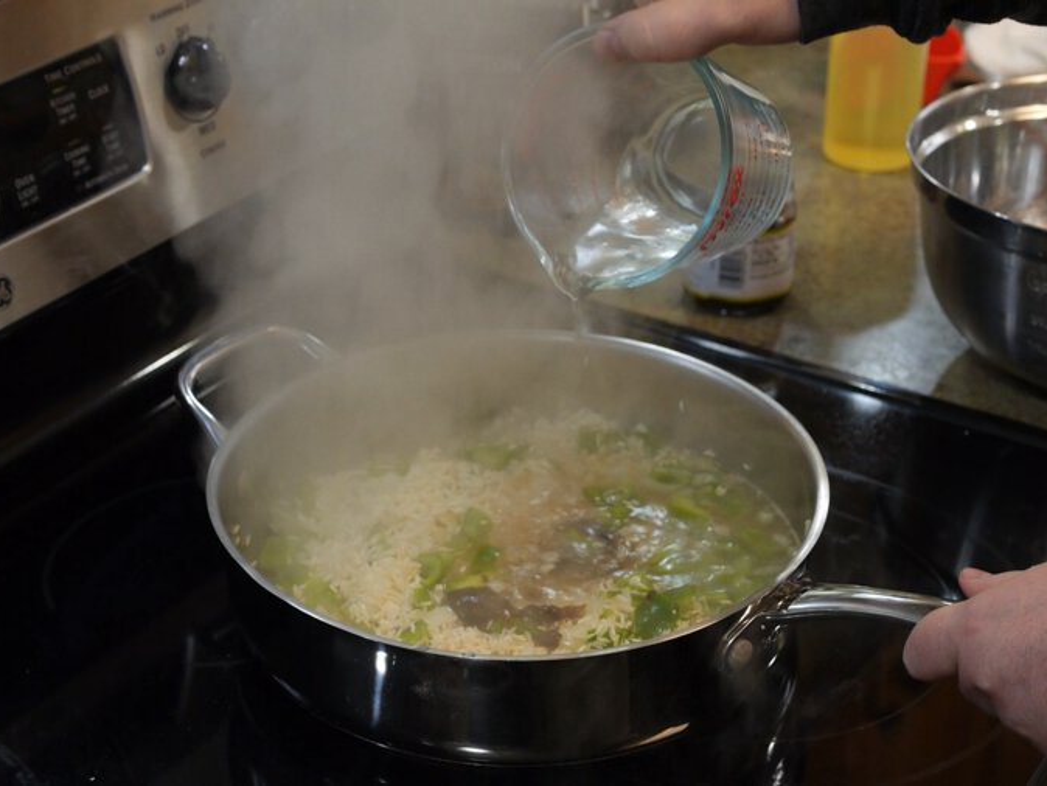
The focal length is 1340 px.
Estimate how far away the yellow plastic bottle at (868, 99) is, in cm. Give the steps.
Endpoints: (874, 27), (874, 173)
Physical size: about 17.0 cm
Size in pixels = 173 - 27 = 146 px
Distance from the camera = focal length * physical size / size in pixels = 1340 * 17.0 / 146 = 156.0 cm
